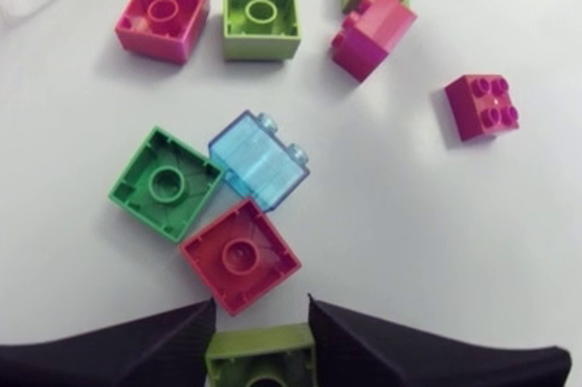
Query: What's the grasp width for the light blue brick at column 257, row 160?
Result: About 3.1 cm.
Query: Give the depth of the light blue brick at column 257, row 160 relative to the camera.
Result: About 12.0 cm.
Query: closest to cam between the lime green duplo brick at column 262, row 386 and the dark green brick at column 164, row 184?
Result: The lime green duplo brick.
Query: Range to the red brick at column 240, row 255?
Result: About 12.6 cm.
